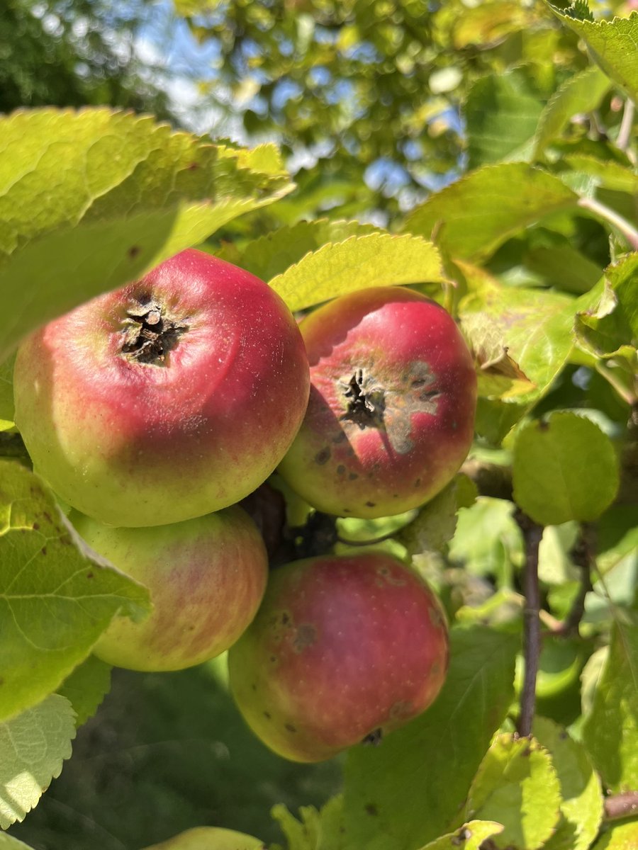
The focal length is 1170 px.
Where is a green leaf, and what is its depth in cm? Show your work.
Pixel: (358, 268)
Edges: (271, 285), (438, 253)
Size in pixels = √((438 - 271)² + (285 - 253)²) = 170 px
Actual size ≈ 4.6 cm
Depth = focal length · actual size / size in pixels = 1170 · 4.6 / 170 = 31.7 cm
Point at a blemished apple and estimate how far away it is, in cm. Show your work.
Pixel: (164, 394)
Edges: (31, 458), (297, 328)
Size in pixels = √((297 - 31)² + (458 - 328)²) = 296 px
Actual size ≈ 6.9 cm
Depth = focal length · actual size / size in pixels = 1170 · 6.9 / 296 = 27.3 cm
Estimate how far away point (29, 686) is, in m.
0.26
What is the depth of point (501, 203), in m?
0.40
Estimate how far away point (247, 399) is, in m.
0.27
